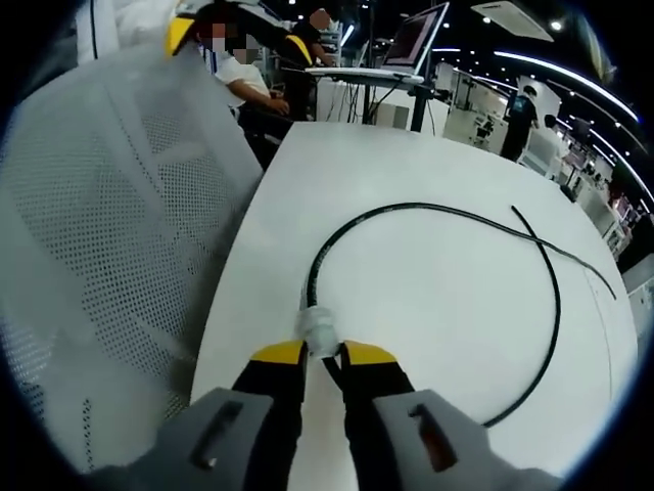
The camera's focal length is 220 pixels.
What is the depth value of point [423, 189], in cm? The depth is 26.6 centimeters.
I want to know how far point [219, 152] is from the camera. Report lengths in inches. Looks like 8.4 inches.
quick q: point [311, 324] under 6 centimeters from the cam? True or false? false
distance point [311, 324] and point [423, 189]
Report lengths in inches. It comes to 9.3 inches.
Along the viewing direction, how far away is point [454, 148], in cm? Estimated at 42.1 centimeters.
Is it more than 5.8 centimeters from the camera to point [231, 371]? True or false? true
